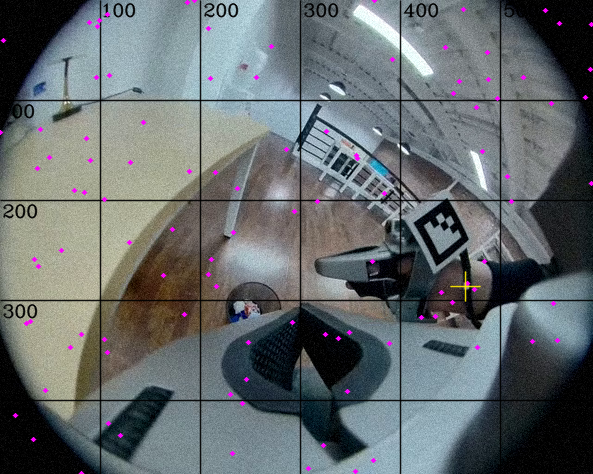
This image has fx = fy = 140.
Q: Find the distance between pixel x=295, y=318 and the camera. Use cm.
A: Approx. 9.0 centimetres.
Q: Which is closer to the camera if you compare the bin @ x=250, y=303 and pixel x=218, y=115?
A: Pixel x=218, y=115.
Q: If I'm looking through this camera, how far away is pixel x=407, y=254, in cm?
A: Approx. 12.9 centimetres.
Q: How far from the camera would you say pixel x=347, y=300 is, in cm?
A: Approx. 111.9 centimetres.
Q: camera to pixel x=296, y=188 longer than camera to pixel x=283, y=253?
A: Yes.
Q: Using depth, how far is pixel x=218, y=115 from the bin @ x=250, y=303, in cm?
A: Approx. 89.5 centimetres.
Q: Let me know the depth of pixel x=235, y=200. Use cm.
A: Approx. 72.3 centimetres.
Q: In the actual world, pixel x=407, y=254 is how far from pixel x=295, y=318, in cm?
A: Approx. 13.2 centimetres.
